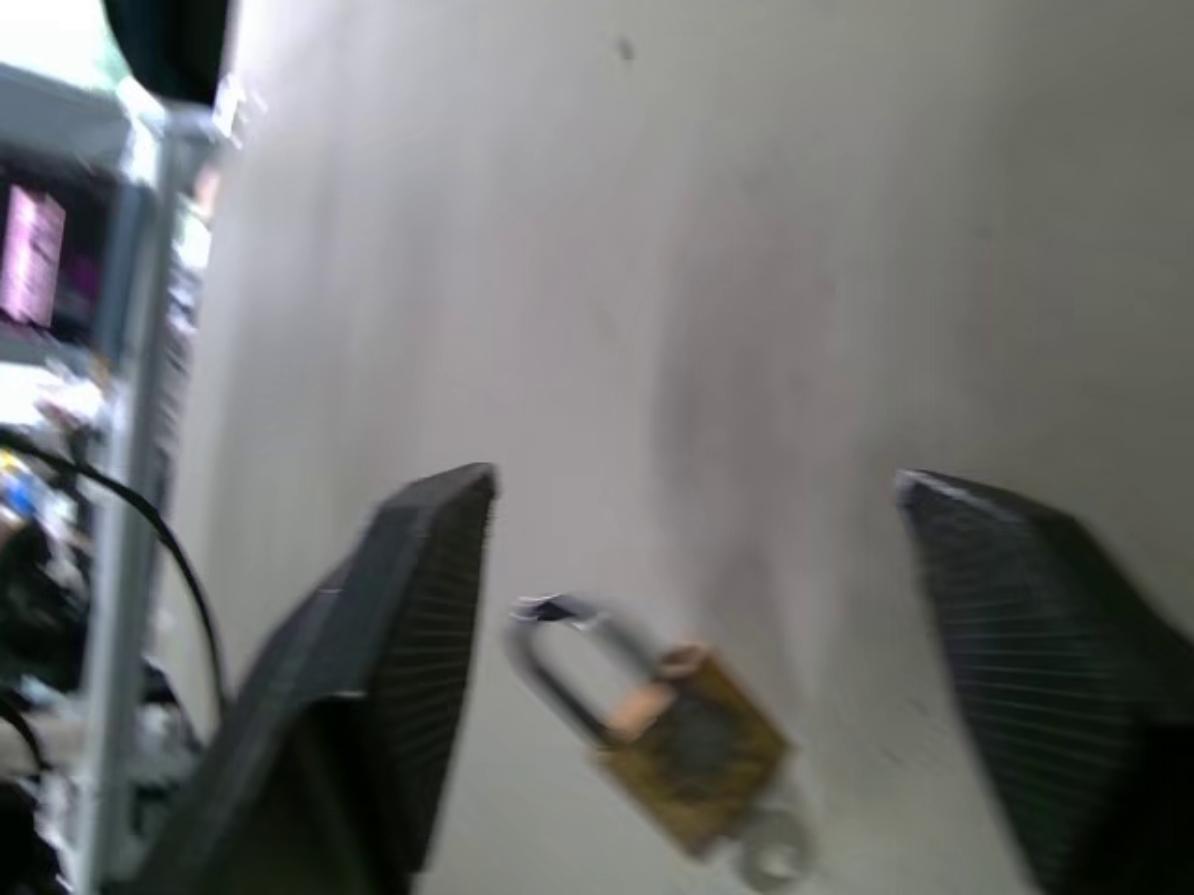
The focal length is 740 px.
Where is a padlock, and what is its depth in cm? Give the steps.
Location: (685, 744)
Edges: (594, 746), (701, 645)
Apparent span = sqrt((701 - 594)^2 + (746 - 645)^2) = 147 px
Real span ≈ 2.2 cm
Depth = focal length * real span / apparent span = 740 * 2.2 / 147 = 11.1 cm
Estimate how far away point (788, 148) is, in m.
0.117
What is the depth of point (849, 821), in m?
0.098
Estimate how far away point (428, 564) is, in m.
0.073
